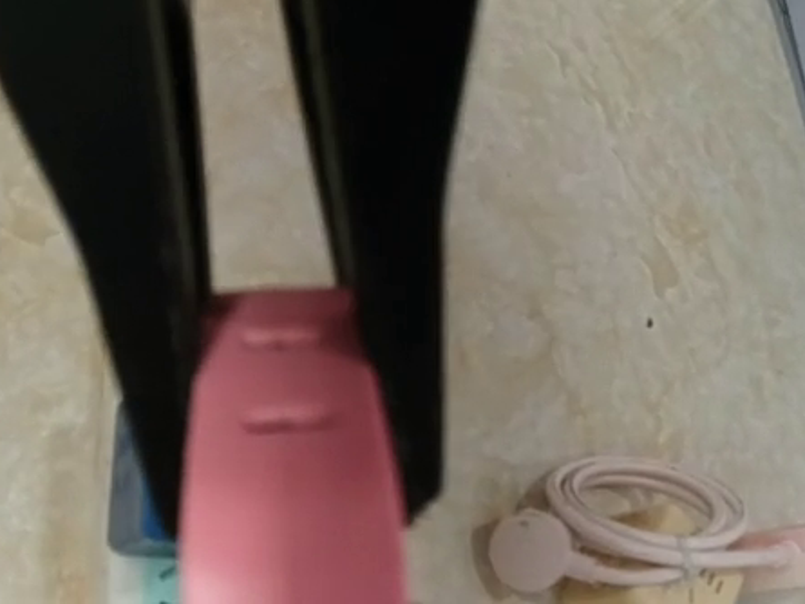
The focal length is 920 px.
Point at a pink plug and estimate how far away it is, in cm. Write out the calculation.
Location: (288, 460)
Edges: (187, 446), (391, 446)
Size in the image = 391 − 187 = 204 px
True size ≈ 1.6 cm
Distance from the camera = focal length × true size / size in the image = 920 × 1.6 / 204 = 7.2 cm
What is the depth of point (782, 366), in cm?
54.6
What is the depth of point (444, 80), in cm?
7.4
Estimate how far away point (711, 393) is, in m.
0.511
